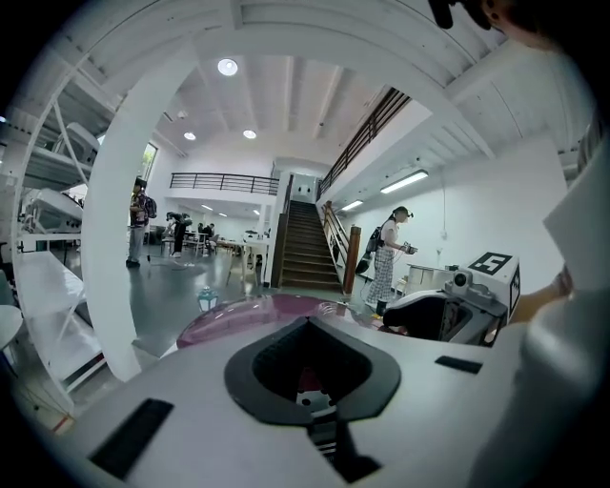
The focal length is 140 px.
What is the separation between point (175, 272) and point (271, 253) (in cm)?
212.8

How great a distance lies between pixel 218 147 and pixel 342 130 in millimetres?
5984

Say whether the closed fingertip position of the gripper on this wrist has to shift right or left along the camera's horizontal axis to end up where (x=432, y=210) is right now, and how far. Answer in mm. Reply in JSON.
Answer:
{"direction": "right", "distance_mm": 2419}

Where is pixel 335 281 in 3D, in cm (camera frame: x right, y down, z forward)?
(64.0, 74.6, 294.2)

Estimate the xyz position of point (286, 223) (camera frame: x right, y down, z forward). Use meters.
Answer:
(-0.319, -0.400, 2.495)

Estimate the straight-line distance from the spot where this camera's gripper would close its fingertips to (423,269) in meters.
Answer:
2.496

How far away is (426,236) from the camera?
2.291m

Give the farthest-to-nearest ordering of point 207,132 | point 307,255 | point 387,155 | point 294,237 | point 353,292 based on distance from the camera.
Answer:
point 207,132 → point 294,237 → point 307,255 → point 353,292 → point 387,155

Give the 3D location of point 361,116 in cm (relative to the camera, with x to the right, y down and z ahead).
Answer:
(228.5, -519.2, 437.5)

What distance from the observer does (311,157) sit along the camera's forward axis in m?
6.477

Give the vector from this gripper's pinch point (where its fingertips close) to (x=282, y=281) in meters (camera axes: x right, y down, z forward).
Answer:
(-0.413, 0.601, 2.484)

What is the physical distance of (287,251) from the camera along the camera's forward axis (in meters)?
3.458

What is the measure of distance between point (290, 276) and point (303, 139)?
688.1cm

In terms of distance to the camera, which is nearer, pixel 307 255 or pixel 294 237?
pixel 307 255

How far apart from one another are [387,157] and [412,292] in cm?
221.1

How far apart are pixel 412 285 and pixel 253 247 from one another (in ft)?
8.885

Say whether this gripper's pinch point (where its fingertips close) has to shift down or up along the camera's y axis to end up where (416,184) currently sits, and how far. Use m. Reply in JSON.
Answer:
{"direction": "up", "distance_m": 1.421}

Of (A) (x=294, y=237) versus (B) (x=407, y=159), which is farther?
(A) (x=294, y=237)

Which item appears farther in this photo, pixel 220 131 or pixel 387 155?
pixel 220 131

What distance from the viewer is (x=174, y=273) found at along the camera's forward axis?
2.316 m

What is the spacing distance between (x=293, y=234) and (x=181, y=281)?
2946mm

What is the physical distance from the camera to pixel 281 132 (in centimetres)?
603.0

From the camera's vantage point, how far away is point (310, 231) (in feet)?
14.792

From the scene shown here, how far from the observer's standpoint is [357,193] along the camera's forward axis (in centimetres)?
420.1

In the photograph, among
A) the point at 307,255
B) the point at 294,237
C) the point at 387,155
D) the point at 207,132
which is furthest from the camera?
the point at 207,132

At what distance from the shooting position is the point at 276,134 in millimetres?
6032

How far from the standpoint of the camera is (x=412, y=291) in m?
1.928
